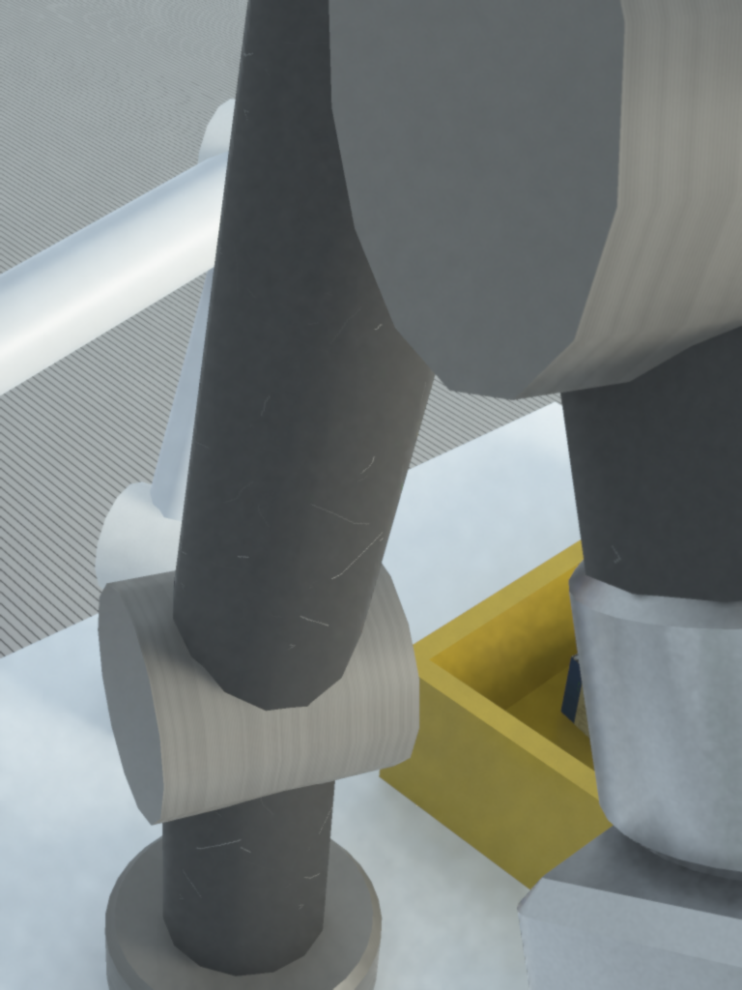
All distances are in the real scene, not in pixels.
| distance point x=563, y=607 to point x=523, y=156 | 613 mm |
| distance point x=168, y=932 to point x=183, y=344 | 1934 mm |
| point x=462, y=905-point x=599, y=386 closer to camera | Point x=599, y=386 |
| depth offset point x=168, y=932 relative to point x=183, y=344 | -1876 mm |
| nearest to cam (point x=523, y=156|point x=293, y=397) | Point x=523, y=156 |
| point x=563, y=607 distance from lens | 787 mm |
